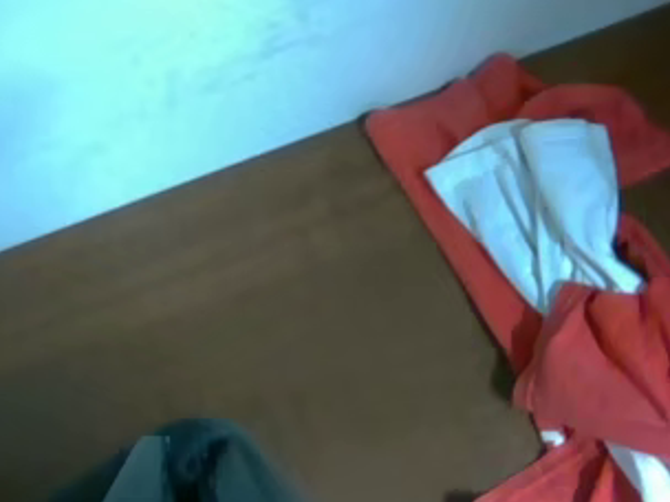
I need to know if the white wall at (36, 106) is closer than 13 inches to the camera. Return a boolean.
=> false
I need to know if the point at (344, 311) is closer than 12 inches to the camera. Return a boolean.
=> false
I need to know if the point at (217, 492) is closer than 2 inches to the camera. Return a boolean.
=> false
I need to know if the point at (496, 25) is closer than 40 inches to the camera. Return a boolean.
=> true
